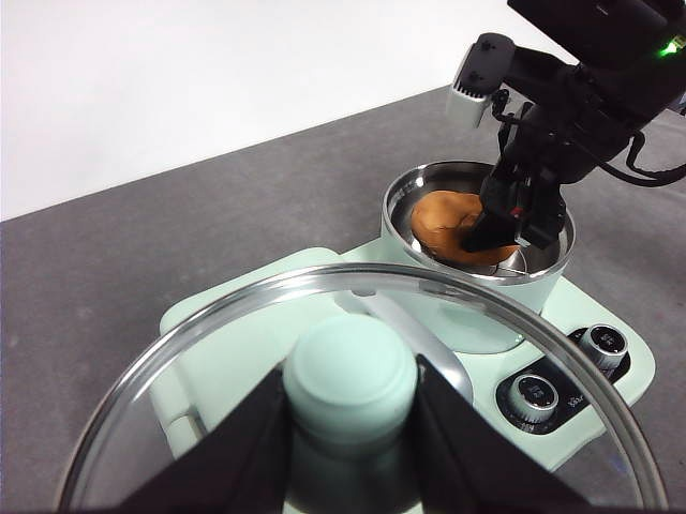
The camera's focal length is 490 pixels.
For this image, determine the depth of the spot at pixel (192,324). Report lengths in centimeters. It's roughly 17.2 cm from the lens.
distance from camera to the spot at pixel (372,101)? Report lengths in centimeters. Roughly 81.9 cm from the viewpoint.
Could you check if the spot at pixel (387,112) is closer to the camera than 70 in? Yes
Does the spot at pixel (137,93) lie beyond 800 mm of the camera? No
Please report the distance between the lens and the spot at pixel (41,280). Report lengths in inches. The spot at pixel (41,280) sits about 20.6 in away.
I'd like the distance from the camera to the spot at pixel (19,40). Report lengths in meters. It's about 0.492 m away.
